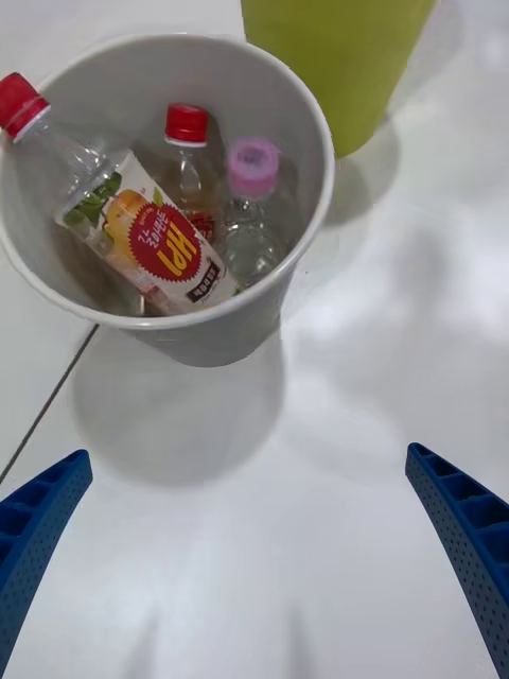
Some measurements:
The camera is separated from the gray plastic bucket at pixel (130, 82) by 29.4cm.
